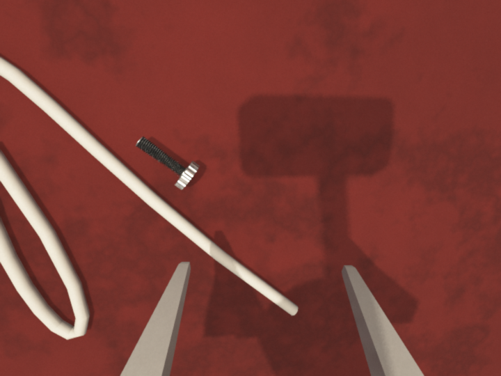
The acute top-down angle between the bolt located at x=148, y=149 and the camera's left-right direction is 39°.
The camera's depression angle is 74°.
